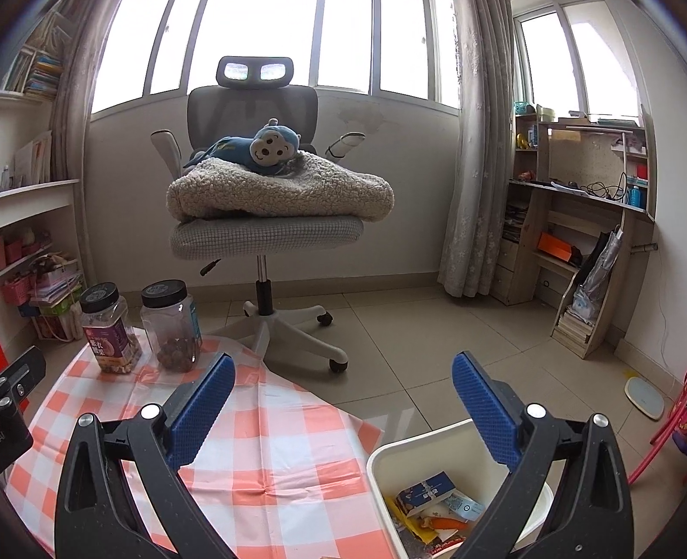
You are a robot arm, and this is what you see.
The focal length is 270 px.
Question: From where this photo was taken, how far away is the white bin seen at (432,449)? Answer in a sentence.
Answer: The white bin seen at (432,449) sits 33.7 centimeters from the camera.

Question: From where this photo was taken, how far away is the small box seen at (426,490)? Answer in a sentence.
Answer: The small box seen at (426,490) sits 35.8 centimeters from the camera.

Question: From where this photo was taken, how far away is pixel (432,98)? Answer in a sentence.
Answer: Pixel (432,98) sits 123.0 centimeters from the camera.

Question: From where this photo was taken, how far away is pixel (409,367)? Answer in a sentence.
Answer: Pixel (409,367) sits 88.4 centimeters from the camera.

